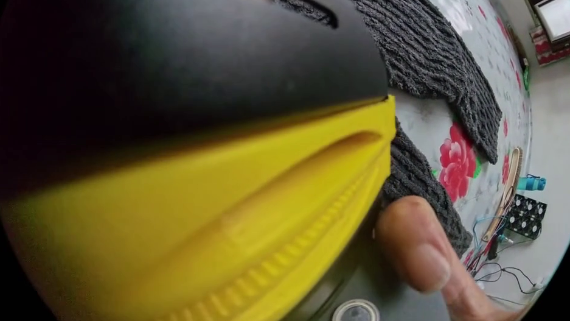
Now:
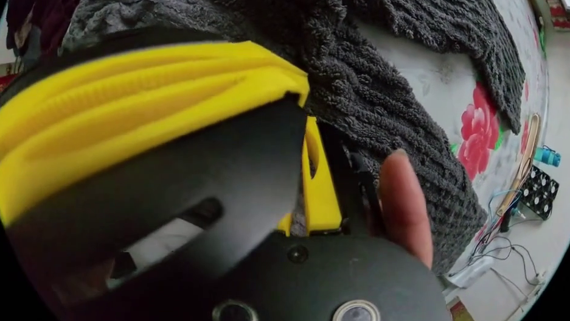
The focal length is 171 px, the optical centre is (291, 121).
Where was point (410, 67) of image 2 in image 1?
[399, 108]
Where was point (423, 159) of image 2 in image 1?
[410, 175]
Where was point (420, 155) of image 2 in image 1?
[407, 172]
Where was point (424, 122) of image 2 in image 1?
[409, 147]
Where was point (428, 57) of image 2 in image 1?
[412, 102]
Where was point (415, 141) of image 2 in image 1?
[403, 160]
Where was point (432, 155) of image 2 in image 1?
[417, 173]
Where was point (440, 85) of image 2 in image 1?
[421, 123]
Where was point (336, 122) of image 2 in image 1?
hidden
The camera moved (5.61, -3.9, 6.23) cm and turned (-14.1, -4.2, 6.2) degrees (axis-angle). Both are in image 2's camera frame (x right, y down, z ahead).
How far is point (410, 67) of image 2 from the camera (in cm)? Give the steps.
In image 1: (399, 108)
Lens distortion: too large to triangulate
Estimated depth ≈ 18.5 cm
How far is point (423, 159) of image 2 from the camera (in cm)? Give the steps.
In image 1: (410, 175)
Lens distortion: too large to triangulate
Estimated depth ≈ 17.7 cm
